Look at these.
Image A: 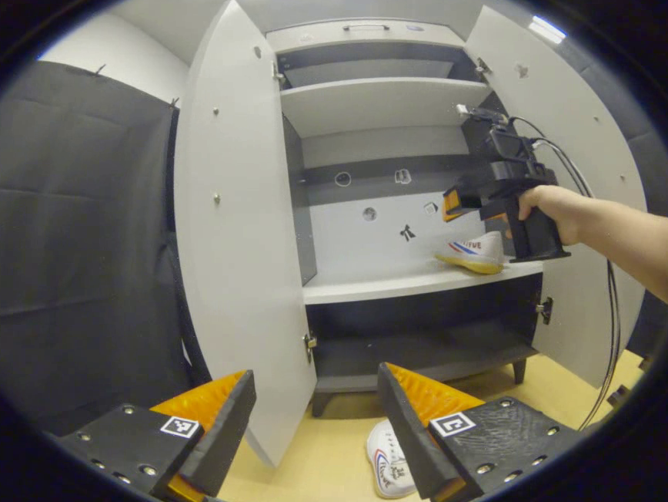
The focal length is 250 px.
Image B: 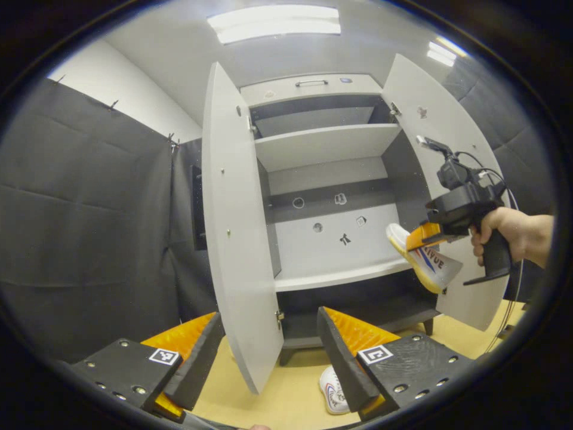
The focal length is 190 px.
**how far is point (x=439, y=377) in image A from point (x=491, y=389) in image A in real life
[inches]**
~8.2 inches

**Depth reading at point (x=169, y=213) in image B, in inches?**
~37.3 inches

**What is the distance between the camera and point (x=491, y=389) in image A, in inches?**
~15.4 inches

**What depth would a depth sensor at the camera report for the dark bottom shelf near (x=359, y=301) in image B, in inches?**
~24.5 inches

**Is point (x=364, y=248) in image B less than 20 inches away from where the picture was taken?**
no

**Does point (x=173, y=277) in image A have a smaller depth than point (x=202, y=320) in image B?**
no

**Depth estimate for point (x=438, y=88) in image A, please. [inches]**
~15.3 inches

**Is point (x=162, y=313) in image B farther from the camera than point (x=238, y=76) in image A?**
yes

